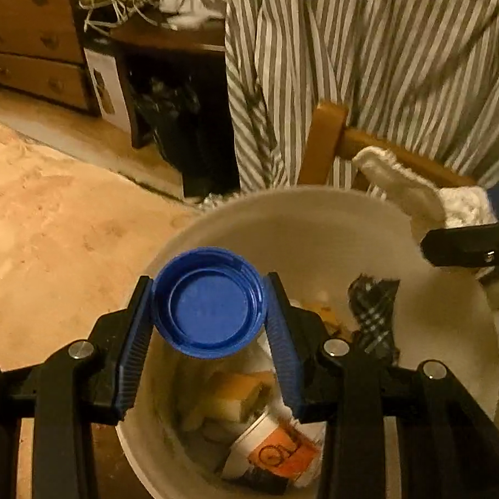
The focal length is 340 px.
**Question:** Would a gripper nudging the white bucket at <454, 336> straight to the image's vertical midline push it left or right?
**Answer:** left

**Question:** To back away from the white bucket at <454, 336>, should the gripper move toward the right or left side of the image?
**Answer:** left

